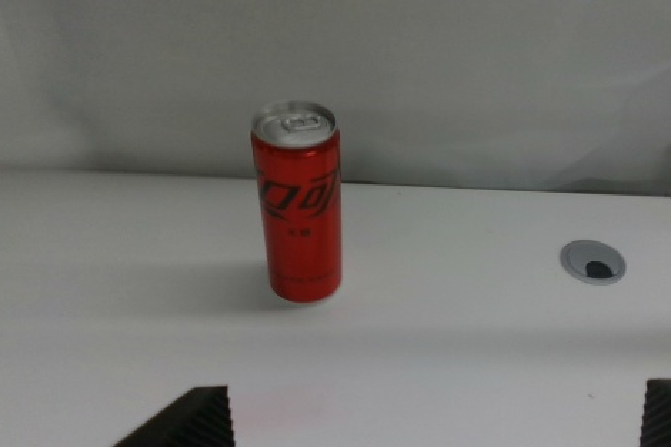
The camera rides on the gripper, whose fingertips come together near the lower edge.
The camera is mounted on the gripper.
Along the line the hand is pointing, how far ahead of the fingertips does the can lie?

roughly 31.2 cm

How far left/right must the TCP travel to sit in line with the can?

left 8.3 cm

